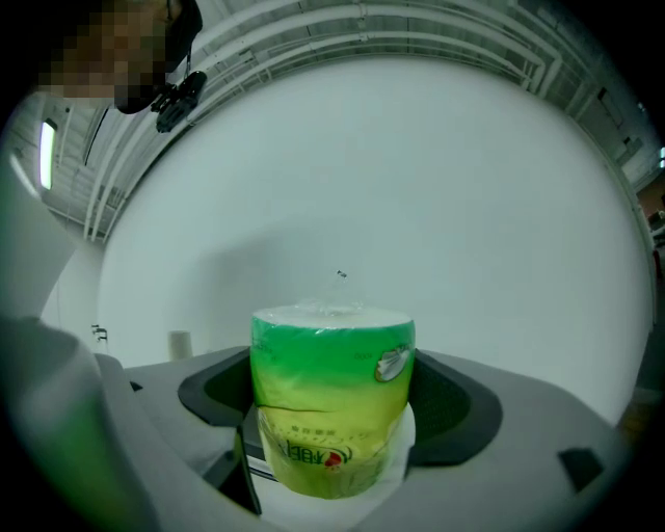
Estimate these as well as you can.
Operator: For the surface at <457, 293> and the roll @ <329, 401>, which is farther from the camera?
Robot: Between the surface at <457, 293> and the roll @ <329, 401>, the greater distance from the camera belongs to the surface at <457, 293>.
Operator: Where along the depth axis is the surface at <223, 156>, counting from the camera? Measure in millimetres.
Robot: The z-distance from the camera to the surface at <223, 156> is 369 mm.
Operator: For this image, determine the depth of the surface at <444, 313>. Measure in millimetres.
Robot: The distance between the lens and the surface at <444, 313> is 160 mm.
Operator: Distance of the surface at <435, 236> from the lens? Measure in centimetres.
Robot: The surface at <435, 236> sits 18.3 cm from the camera.
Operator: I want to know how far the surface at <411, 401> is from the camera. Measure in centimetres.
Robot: From the lens, the surface at <411, 401> is about 6.3 cm away.
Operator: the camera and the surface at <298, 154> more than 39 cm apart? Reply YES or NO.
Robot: NO.
